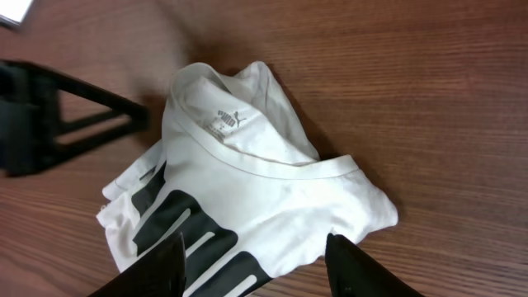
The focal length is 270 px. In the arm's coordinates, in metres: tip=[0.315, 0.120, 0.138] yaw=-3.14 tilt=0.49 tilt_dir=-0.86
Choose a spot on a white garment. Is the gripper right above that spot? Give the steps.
White garment: at (274, 198)
Where the gripper would land: (312, 183)
Offset right in the picture ~ -0.030 m
Offset up in the picture ~ -0.014 m
Picture right, in the arm's axes = (cos(yaw), sin(yaw)) = (cos(-3.14), sin(-3.14)) = (-1.000, -0.002)
Picture up, in the arm's axes = (-sin(yaw), cos(yaw)) = (0.002, -1.000)
Move = offset right * picture right + offset up * picture up = -0.030 * (-1.000, -0.002) + (-0.014) * (0.002, -1.000) = (0.030, 0.014) m
New position = tip + move = (0.315, 0.120) + (0.030, 0.014) = (0.345, 0.134) m
Distance to move = sqrt(0.030**2 + 0.014**2) = 0.033 m
Lined up (within 0.02 m)? 0.033 >= 0.02, so no
